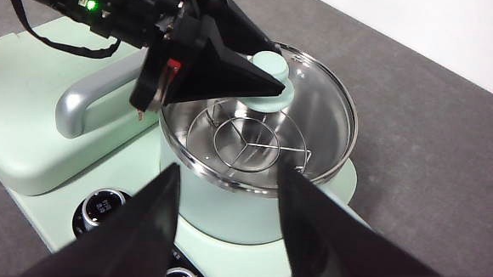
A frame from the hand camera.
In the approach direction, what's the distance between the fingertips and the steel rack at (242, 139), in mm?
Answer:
220 millimetres
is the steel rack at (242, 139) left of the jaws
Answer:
nope
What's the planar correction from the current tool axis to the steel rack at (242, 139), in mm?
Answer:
14 millimetres right, 113 millimetres down
